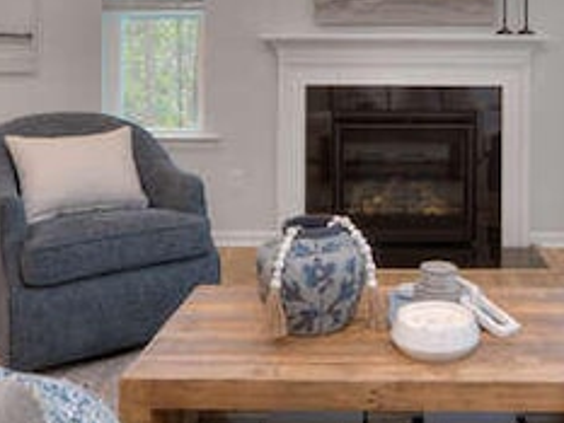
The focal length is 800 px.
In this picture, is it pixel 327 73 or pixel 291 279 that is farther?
pixel 327 73

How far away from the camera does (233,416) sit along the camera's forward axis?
2.35 meters

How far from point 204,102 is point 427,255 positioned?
1665mm

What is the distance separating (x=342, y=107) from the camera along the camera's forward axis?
4.76m

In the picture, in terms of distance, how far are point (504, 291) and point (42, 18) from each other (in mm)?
3733

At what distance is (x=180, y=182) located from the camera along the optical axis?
3.52m

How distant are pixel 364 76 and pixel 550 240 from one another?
154 cm

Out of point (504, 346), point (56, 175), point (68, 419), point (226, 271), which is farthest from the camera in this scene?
point (226, 271)

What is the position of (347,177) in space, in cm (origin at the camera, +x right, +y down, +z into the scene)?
(41, -21, 485)

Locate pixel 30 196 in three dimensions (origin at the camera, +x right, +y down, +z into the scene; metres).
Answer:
(-0.98, -0.07, 3.40)

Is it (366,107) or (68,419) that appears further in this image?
(366,107)

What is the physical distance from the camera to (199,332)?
2.18 m

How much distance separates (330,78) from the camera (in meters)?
4.76

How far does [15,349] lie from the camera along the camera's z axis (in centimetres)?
307

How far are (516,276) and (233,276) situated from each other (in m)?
1.50

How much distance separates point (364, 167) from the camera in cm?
483

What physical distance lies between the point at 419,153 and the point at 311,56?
0.87 m

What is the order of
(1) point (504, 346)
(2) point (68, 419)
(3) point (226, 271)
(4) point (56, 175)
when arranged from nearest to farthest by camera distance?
(2) point (68, 419)
(1) point (504, 346)
(4) point (56, 175)
(3) point (226, 271)

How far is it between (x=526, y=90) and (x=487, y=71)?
264mm

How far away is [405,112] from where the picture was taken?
4685 mm

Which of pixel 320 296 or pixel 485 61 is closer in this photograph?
pixel 320 296

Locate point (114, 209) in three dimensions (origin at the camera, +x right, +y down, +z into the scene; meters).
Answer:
(-0.67, -0.02, 3.49)

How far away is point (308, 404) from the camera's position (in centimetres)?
183
